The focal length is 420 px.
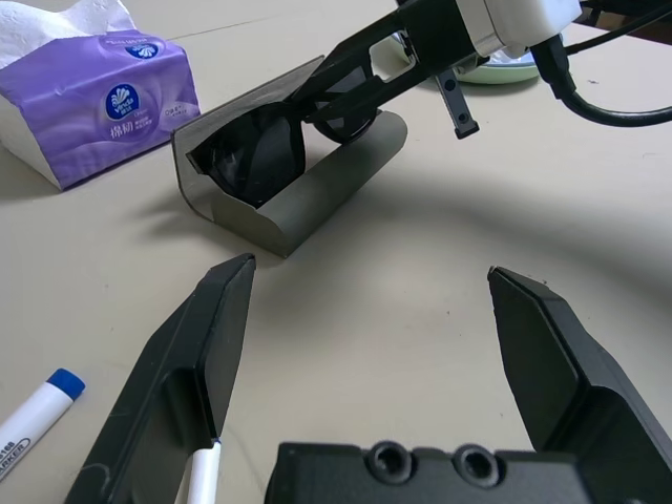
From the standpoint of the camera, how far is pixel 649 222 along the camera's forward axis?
255 millimetres

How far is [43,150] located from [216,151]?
0.362 ft

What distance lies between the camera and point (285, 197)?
230 mm

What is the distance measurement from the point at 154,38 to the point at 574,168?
1.046ft

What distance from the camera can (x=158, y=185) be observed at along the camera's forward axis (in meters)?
0.283

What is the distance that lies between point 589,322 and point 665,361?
1.32 inches

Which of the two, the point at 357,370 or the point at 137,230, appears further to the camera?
the point at 137,230

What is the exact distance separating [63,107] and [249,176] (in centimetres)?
12.1

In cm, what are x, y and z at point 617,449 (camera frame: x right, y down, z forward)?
(5.1, 3.5, 7.4)

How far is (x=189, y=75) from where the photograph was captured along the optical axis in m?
0.308

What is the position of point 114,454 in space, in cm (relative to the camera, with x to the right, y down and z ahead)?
(-3.3, 3.0, 6.1)

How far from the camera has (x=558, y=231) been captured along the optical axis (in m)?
0.253

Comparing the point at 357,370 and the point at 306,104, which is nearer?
the point at 357,370

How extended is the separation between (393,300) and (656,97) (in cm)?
35.0

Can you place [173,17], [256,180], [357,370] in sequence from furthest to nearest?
[173,17] > [256,180] > [357,370]

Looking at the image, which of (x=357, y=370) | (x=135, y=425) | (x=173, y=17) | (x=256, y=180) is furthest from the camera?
(x=173, y=17)

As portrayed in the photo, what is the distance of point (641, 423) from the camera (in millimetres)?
71

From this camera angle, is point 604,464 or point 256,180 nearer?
point 604,464

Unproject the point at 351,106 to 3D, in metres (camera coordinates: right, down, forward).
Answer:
(0.009, -0.086, 0.237)

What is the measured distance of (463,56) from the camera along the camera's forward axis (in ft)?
0.694

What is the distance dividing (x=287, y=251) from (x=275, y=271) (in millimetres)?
13

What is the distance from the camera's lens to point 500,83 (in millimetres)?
400

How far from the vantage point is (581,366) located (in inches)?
3.16
